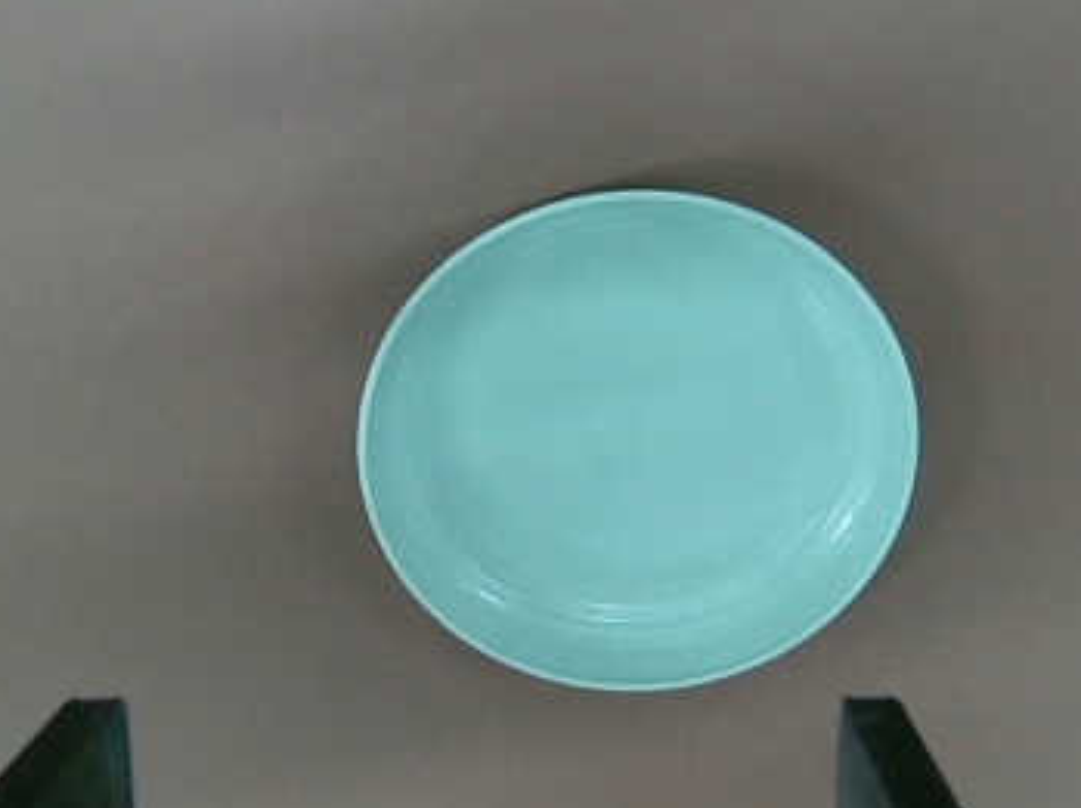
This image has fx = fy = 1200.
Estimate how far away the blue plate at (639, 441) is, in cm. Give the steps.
Physical span ~ 19.5 cm
Opposite edges: (360, 441), (915, 441)
Apparent span = 915 - 360 = 555 px
Depth = focal length * physical span / apparent span = 1200 * 19.5 / 555 = 42.2 cm
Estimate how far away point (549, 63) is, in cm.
40.4
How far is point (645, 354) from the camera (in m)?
0.433
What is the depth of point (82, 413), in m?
0.445
